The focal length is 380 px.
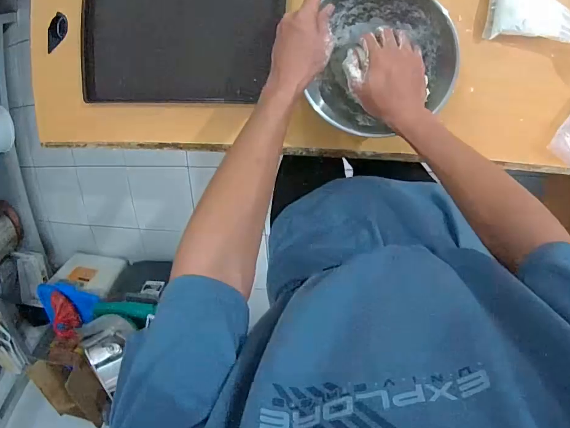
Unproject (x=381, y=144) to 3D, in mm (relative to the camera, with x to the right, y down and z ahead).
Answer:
(154, -113, 588)

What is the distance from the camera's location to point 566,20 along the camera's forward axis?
40.8cm

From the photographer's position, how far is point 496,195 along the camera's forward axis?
0.33 metres

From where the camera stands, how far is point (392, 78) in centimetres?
43.5

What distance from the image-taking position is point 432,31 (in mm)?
463

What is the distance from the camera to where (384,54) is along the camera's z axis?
0.44m

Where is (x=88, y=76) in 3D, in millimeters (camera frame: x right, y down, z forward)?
(-364, -230, 576)

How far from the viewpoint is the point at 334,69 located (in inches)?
20.82

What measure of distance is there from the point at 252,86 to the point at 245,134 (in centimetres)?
16.2

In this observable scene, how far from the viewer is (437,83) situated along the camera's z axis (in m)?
0.49

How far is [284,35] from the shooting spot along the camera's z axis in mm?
440

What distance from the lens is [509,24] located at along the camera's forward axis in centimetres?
43.0

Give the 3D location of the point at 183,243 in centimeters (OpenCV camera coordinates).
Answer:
(-9.3, 2.7, 33.5)
